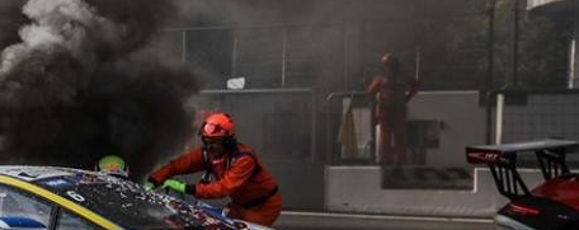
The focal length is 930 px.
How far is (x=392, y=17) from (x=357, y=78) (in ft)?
3.51

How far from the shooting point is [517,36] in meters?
14.7

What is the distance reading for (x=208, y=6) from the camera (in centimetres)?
1204

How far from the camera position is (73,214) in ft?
14.6

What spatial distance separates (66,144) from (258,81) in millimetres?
6929

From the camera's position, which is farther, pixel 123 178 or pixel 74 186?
pixel 123 178

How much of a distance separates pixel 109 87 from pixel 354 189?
6011 millimetres

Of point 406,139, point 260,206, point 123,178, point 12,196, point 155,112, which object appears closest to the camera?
point 12,196

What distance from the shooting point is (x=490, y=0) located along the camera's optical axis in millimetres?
19390

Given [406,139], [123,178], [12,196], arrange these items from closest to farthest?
[12,196]
[123,178]
[406,139]

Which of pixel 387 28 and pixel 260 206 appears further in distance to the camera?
pixel 387 28

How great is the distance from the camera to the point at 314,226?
12341mm

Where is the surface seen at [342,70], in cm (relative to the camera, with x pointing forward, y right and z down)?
(1413, 77, -66)

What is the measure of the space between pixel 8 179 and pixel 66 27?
3217 millimetres

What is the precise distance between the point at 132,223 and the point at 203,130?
2311 mm

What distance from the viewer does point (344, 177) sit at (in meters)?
13.5

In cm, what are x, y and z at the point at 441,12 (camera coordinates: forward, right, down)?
(1461, 226, -155)

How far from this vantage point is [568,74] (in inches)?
970

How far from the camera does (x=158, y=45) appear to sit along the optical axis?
9.84 meters

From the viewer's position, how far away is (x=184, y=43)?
1371 centimetres

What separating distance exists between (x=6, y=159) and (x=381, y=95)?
291 inches

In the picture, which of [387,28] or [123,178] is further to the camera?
[387,28]

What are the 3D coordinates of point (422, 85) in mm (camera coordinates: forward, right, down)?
(14035, 1914, -421)
